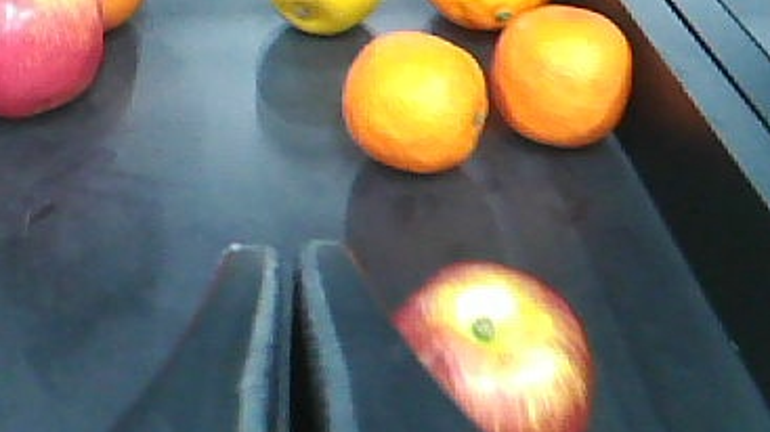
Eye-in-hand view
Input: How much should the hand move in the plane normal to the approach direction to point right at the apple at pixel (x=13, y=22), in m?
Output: Left 0.133 m; down 0.099 m
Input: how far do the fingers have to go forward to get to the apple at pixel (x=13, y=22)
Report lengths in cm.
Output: 40.5 cm
